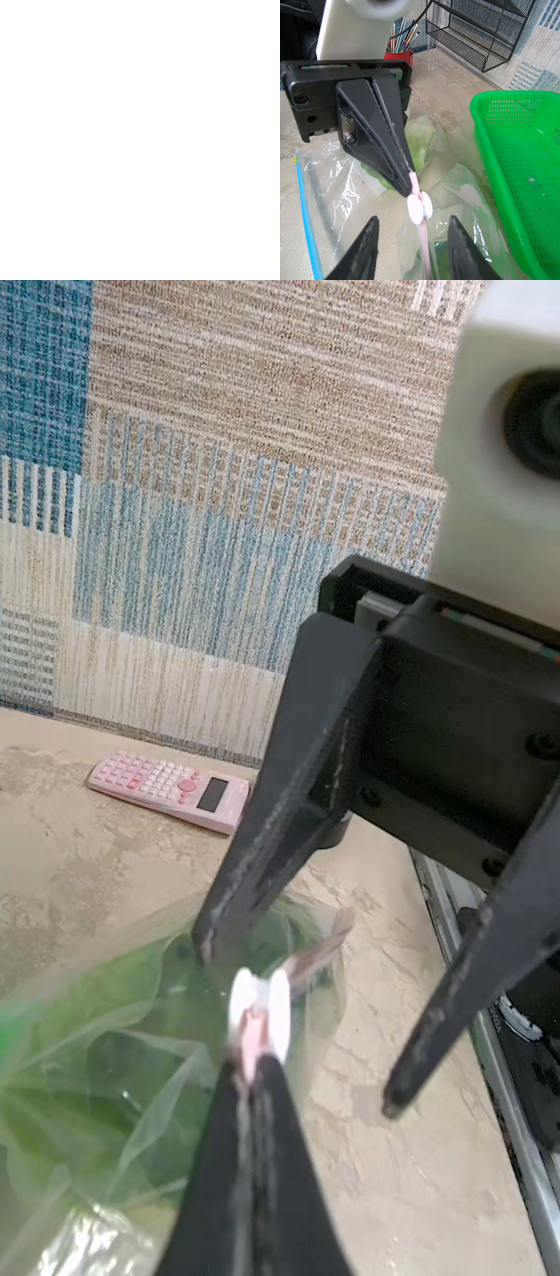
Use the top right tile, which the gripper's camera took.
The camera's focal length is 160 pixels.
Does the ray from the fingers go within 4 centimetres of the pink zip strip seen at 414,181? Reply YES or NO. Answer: YES
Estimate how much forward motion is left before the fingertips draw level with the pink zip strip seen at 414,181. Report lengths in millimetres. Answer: about 18 millimetres
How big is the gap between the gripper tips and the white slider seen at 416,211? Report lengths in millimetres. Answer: about 9 millimetres
